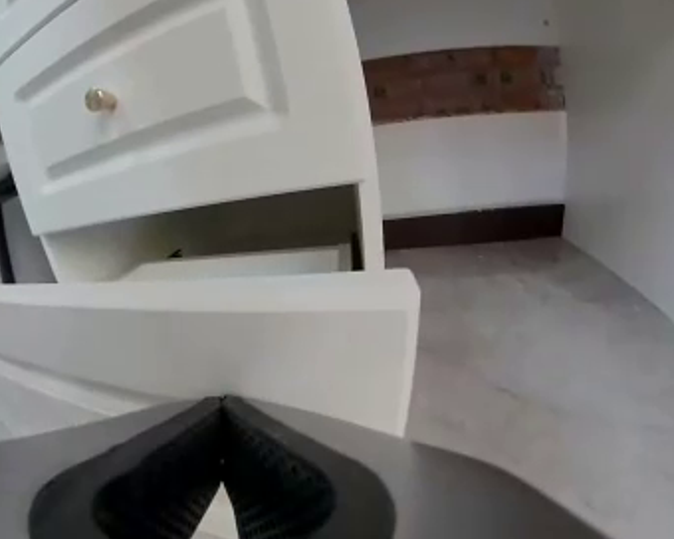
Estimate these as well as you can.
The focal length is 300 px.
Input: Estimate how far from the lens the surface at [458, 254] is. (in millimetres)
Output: 807
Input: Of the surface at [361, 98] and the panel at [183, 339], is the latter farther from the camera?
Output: No
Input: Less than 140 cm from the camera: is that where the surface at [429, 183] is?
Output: Yes
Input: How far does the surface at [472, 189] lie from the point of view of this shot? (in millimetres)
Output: 814
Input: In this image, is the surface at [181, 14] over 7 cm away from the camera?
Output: Yes
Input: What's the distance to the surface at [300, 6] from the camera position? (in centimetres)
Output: 15.7
